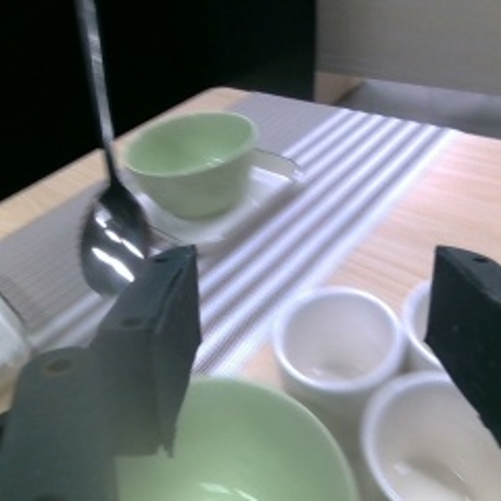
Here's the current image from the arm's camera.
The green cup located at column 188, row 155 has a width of 11.1 centimetres.
